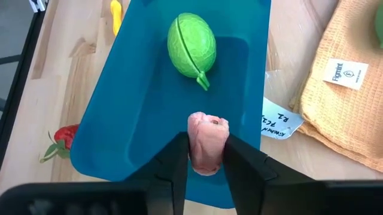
Question: Grasp planning: width of the bright green fruit at (x=191, y=43)? (Unit: m)
Answer: 0.050 m

Question: Could you estimate how far the bright green fruit at (x=191, y=43) is from the camera? (Unit: m)
Answer: 0.179 m

Question: Need depth of the orange-yellow cloth at (x=340, y=113) from the camera. (Unit: m)
Answer: 0.172 m

